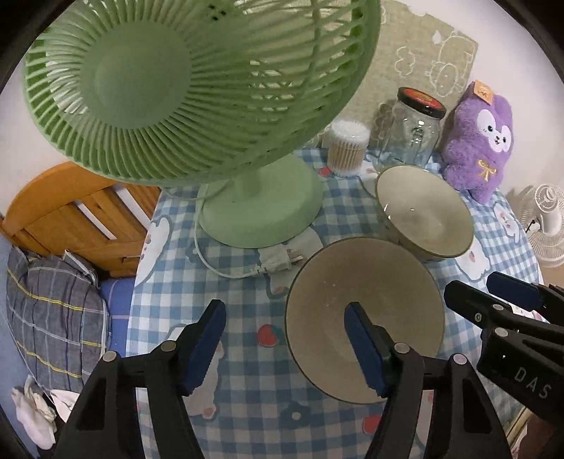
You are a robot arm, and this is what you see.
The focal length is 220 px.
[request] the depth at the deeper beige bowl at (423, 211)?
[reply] 0.227 m
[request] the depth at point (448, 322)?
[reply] 0.188 m
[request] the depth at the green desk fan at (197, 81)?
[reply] 0.059 m
